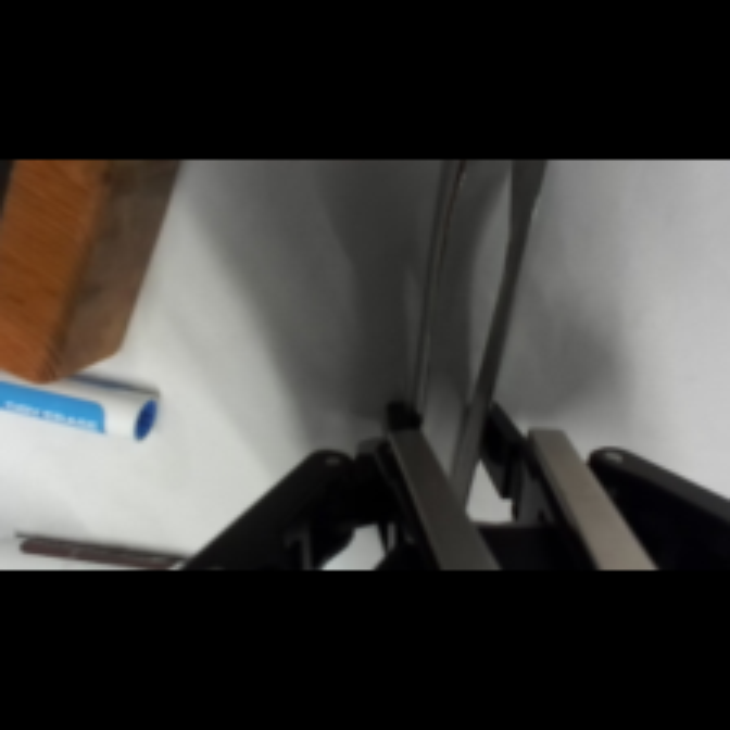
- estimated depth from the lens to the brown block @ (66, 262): 0.109 meters
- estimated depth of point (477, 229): 0.139 meters
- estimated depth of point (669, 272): 0.141 meters
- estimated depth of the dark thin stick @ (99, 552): 0.179 meters
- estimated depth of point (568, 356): 0.151 meters
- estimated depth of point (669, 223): 0.137 meters
